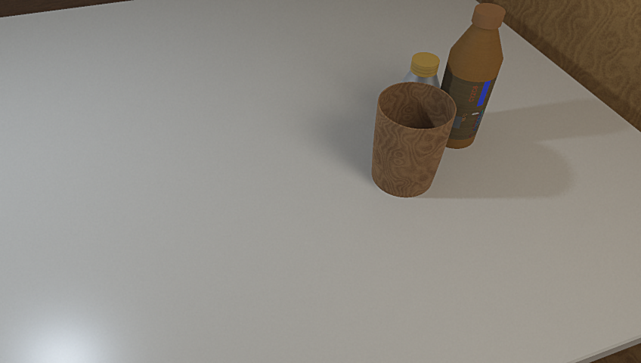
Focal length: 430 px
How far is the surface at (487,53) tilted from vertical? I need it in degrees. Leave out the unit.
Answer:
25
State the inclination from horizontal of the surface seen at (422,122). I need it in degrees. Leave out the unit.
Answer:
88
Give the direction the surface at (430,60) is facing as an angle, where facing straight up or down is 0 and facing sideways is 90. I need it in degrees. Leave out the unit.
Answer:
0
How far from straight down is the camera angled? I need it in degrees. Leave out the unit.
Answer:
42
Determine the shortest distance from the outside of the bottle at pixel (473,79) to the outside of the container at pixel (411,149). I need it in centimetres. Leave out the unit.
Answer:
4
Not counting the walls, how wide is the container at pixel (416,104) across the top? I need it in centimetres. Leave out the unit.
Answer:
8
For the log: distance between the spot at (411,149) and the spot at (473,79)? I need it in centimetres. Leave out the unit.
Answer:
11
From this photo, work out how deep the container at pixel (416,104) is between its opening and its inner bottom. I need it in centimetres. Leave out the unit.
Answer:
10
